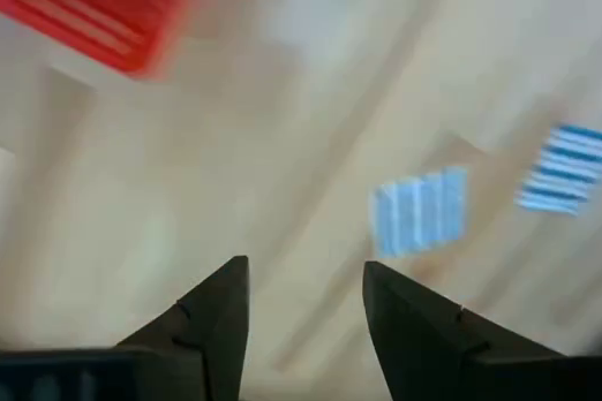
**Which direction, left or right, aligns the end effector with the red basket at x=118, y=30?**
The answer is left.

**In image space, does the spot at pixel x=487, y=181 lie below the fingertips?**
No.

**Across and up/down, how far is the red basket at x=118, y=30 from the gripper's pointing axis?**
It's 8.5 centimeters to the left and 7.6 centimeters up.

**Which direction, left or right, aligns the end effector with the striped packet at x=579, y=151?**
The answer is right.

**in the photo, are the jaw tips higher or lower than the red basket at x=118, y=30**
The jaw tips are lower in the photo.

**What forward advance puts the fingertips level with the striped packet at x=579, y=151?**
Estimated 16.9 centimeters.

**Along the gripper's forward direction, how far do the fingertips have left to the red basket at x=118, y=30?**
Approximately 9.7 centimeters.

